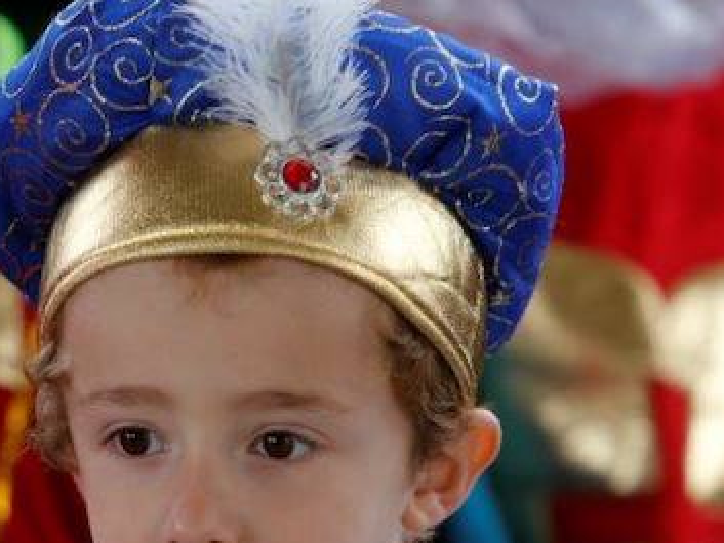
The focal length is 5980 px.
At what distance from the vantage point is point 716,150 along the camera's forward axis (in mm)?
5131

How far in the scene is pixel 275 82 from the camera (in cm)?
278

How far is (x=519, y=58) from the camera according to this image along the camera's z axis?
5174 mm

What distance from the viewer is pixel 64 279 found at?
286 centimetres

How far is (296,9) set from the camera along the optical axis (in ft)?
9.09

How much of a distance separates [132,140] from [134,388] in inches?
4.8

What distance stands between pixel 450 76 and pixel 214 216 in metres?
0.13

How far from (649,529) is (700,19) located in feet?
1.55

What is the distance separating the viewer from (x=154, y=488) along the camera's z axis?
2823 millimetres

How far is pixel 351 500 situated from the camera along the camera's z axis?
284 cm

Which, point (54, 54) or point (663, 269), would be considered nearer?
point (54, 54)

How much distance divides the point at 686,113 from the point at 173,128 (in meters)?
2.33

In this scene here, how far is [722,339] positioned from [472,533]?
301 mm

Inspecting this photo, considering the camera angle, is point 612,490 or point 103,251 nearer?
point 103,251

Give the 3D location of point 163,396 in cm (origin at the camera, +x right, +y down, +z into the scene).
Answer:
(-9, 6, 281)

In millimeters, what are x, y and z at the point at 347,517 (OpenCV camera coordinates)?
(-7, 117, 2840)

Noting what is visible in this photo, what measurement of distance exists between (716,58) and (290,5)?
2.43 metres

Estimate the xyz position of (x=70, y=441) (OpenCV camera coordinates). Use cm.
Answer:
(-15, 9, 301)

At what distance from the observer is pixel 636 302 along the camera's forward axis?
5.04 metres

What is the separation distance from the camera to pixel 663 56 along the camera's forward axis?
5.14m

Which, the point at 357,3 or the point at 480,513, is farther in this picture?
the point at 480,513
